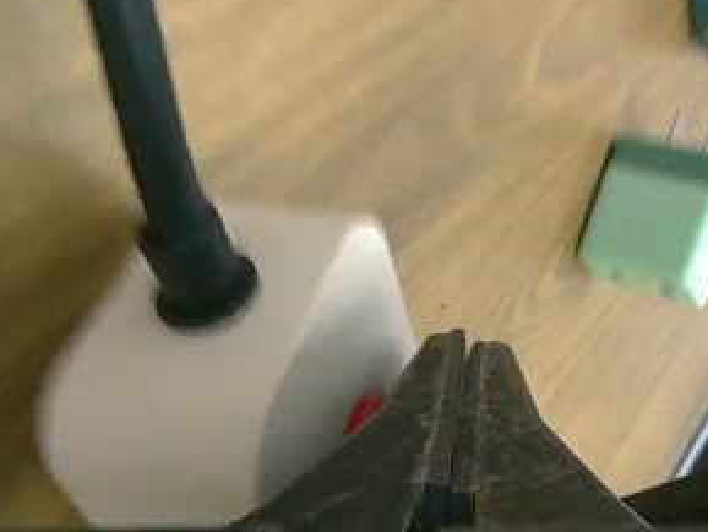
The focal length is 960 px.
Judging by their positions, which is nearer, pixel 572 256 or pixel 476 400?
pixel 476 400

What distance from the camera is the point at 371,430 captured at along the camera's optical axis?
10.6 cm

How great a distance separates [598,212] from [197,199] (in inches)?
8.08

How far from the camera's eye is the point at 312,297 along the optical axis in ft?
0.391

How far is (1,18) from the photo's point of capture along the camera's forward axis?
128 millimetres

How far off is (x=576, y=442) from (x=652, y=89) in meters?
0.129

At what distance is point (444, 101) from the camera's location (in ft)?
0.710

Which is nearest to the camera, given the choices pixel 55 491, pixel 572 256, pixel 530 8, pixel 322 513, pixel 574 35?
pixel 322 513

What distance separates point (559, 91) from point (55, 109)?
0.529 ft

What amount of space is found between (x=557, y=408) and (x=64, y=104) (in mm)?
218

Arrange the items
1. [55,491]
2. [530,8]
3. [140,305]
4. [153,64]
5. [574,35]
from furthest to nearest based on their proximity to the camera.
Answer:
1. [574,35]
2. [530,8]
3. [55,491]
4. [140,305]
5. [153,64]

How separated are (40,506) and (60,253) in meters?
0.039

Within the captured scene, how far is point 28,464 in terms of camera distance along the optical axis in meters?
0.148

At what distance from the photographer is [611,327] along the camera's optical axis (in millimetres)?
342

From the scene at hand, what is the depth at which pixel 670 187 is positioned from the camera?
285 mm

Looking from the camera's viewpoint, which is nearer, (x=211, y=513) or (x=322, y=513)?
(x=322, y=513)

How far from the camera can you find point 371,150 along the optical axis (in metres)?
0.198

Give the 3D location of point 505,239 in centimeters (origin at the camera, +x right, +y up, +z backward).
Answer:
(4.1, 0.7, -25.6)

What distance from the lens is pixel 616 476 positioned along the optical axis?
1.276ft

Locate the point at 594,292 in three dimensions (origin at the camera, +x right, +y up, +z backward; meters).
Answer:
(0.082, -0.009, -0.320)

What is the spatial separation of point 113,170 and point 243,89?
0.094ft

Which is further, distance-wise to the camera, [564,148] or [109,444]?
[564,148]

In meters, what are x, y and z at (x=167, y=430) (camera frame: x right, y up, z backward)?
(-0.021, -0.019, -0.115)
